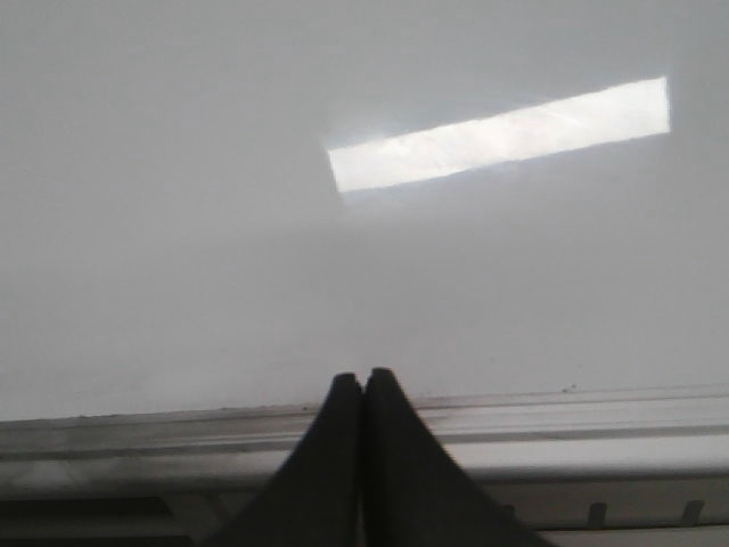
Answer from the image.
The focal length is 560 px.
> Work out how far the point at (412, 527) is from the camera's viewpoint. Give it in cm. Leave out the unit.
6.4
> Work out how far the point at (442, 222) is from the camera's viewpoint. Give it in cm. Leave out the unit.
19.1
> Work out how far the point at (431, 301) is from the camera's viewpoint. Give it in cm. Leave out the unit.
18.8
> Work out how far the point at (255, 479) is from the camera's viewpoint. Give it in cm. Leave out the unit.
17.4
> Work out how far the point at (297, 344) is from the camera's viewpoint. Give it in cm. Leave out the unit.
19.1
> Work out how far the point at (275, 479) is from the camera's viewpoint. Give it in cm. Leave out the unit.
7.6
